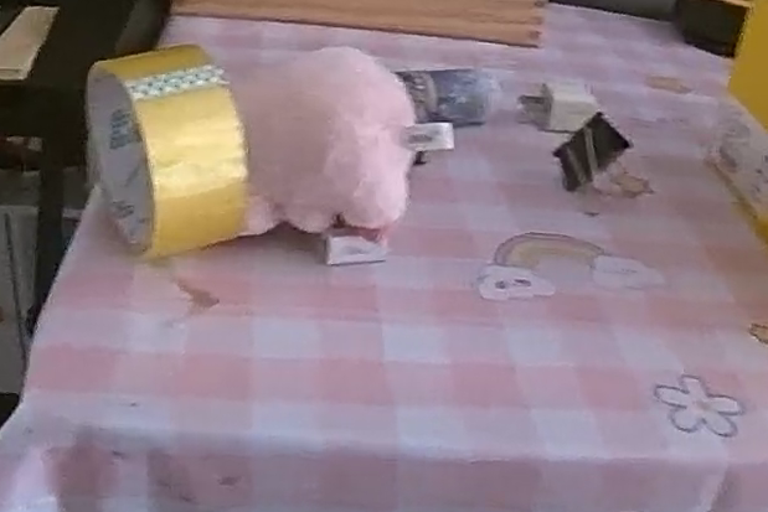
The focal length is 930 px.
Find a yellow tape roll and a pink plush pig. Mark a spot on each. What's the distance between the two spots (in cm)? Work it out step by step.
Yellow tape roll: pixel (169, 150), depth ≈ 35.9 cm
Pink plush pig: pixel (334, 144), depth ≈ 36.7 cm
Offset across the image ≈ 6.5 cm
Depth offset = 36.7 - 35.9 = 0.8 cm
Distance = √(offset across the image² + depth offset²) = √(6.5² + 0.8²) = 6.5 cm
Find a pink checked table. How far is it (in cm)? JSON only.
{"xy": [452, 373], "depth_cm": 35.7}
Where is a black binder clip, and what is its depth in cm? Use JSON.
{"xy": [591, 153], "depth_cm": 47.1}
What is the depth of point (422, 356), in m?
0.366
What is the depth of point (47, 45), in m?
0.572
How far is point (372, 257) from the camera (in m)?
0.413
